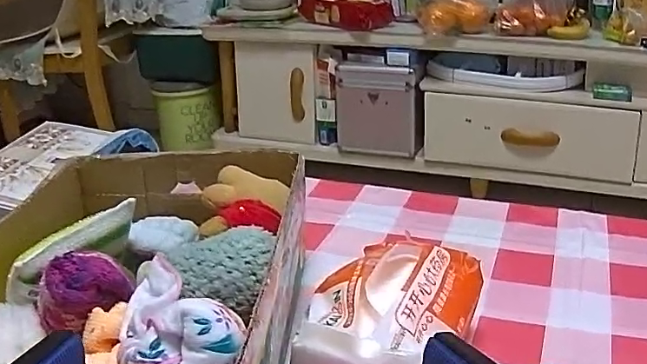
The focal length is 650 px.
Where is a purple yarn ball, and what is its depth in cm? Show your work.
Pixel: (82, 280)
Edges: (56, 256), (92, 309)
Span in pixels = sqrt((92 - 56)^2 + (309 - 256)^2) = 64 px
True span: about 3.6 cm
Depth = focal length * true span / span in pixels = 650 * 3.6 / 64 = 36.6 cm
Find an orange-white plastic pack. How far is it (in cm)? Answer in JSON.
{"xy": [357, 350], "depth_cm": 35.7}
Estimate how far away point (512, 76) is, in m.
1.441
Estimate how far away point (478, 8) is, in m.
1.392
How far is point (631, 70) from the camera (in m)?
1.289
